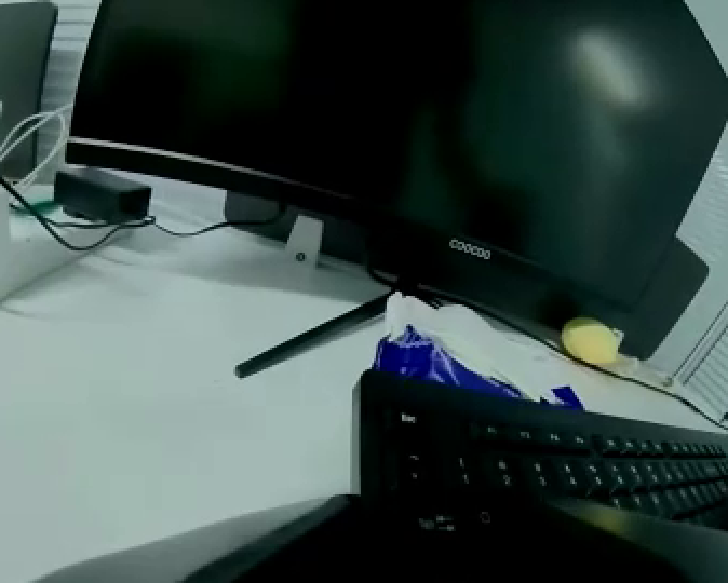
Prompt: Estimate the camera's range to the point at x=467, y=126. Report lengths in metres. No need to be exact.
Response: 0.23 metres

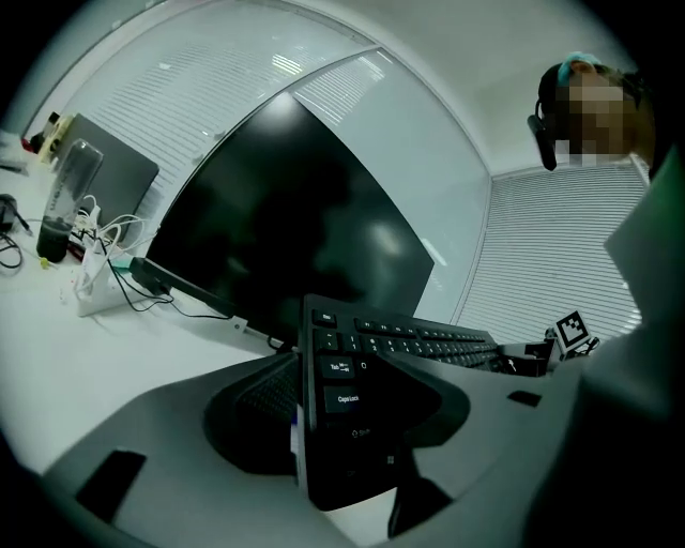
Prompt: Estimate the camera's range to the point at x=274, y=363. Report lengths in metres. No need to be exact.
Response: 0.07 metres

